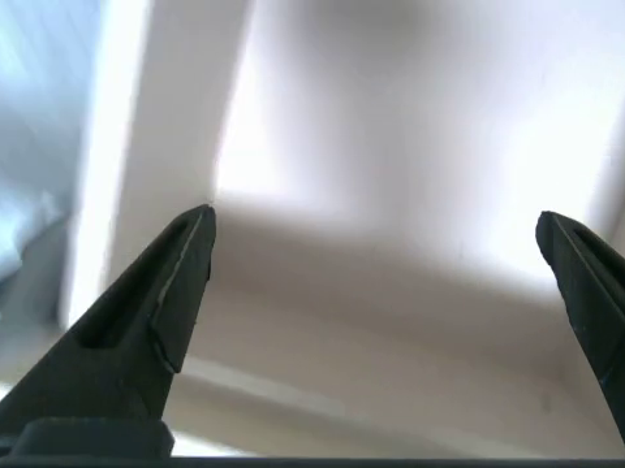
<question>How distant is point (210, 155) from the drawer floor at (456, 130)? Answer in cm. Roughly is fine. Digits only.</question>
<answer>19</answer>
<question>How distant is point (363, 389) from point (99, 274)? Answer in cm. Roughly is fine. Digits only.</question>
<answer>17</answer>
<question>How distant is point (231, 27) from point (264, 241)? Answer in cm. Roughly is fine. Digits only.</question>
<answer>16</answer>
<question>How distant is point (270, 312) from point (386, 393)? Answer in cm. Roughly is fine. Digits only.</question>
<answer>12</answer>
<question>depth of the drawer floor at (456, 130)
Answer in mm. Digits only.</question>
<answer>329</answer>
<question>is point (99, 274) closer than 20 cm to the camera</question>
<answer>No.</answer>
